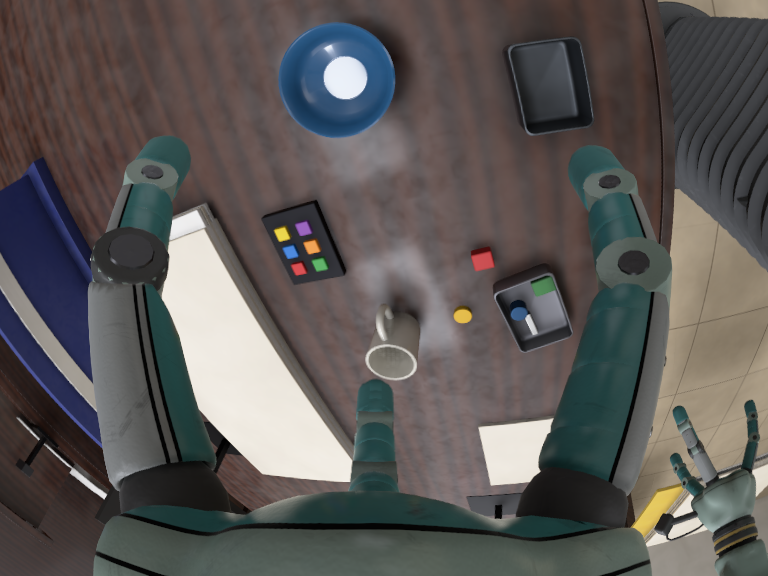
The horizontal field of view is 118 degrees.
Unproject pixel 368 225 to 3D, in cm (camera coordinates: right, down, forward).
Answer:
(-2.1, -8.5, 50.4)

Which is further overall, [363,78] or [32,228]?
[32,228]

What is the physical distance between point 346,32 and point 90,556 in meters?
3.575

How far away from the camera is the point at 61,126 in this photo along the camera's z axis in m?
0.470

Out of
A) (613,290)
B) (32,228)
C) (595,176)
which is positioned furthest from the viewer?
(32,228)

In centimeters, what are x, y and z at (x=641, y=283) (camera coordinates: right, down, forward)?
(5.1, -0.1, 6.2)

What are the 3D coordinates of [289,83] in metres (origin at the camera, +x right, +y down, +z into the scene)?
(-0.107, -0.231, 0.369)

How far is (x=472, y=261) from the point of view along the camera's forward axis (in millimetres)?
491

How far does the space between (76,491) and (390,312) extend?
3.098 m

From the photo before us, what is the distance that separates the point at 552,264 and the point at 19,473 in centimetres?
247.2

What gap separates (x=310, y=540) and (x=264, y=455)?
1.047 metres

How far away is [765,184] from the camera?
298 millimetres

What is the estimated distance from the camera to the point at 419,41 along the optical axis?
0.353m

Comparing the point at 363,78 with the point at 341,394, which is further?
the point at 341,394

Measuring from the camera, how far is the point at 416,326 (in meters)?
0.573

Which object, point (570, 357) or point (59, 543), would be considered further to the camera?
point (59, 543)

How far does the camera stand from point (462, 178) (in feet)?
1.450

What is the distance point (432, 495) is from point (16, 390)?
2.028 metres

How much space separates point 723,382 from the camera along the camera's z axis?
151.9 centimetres

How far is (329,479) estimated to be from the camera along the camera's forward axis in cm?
93.0

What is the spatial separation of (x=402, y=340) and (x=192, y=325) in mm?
406

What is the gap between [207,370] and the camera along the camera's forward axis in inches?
28.40

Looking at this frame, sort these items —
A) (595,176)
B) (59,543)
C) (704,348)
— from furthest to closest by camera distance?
(59,543) > (704,348) > (595,176)
